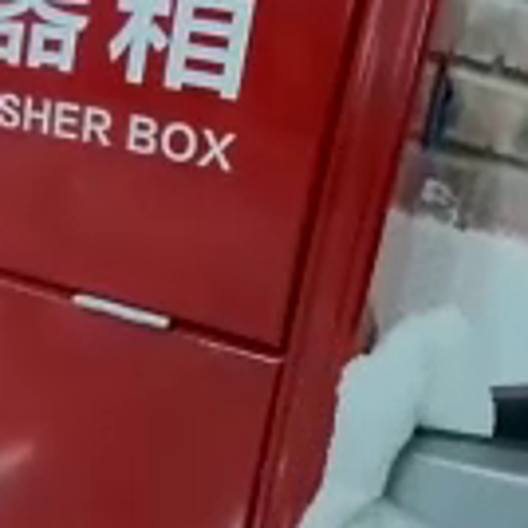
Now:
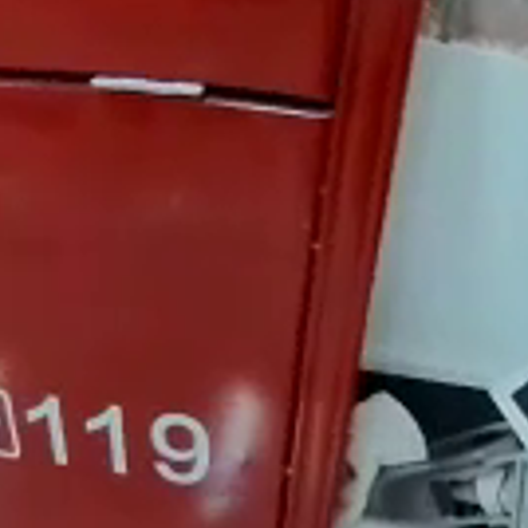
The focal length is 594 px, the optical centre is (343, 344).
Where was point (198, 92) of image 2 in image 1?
[165, 324]
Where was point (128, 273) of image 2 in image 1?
[92, 466]
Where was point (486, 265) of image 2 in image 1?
hidden
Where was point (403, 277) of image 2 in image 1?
hidden
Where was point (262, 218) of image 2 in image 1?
[212, 442]
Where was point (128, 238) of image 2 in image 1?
[94, 436]
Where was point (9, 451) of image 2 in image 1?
out of view
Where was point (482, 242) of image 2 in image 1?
hidden
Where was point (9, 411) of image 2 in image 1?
out of view
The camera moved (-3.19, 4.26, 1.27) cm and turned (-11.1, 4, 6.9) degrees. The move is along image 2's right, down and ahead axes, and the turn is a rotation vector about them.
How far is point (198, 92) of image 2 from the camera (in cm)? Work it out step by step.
Match in image 1: (165, 324)
Lens distortion: too large to triangulate
Depth by eye: about 17.6 cm
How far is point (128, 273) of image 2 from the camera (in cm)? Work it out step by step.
Match in image 1: (92, 466)
Lens distortion: too large to triangulate
Depth by eye: about 20.6 cm
